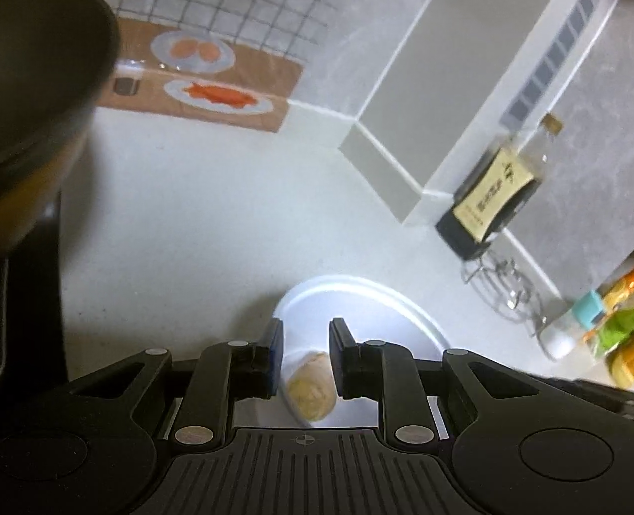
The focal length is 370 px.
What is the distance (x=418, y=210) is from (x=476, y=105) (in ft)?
0.590

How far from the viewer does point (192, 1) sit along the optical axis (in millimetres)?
352

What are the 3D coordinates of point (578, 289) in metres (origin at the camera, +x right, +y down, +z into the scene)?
(0.439, 0.060, 0.514)

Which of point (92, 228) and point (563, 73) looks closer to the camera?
point (92, 228)

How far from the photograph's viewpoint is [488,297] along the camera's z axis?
0.523 meters

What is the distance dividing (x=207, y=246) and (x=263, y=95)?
287 mm

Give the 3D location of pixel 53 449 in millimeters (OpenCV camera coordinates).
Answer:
(-47, 36, 48)

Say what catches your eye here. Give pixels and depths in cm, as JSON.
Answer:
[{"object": "stove", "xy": [38, 287], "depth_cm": 20.2}]

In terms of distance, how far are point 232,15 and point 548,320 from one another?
2.140 feet

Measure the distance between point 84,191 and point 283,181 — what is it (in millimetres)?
250

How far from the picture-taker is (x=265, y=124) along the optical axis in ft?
1.753

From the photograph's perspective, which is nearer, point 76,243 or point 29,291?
point 29,291

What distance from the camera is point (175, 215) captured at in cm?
32.8

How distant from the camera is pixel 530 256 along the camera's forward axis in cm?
58.0

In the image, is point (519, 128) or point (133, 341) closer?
point (133, 341)

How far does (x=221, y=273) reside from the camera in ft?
1.015

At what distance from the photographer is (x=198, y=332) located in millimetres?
258

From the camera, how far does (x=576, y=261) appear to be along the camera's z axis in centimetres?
51.6
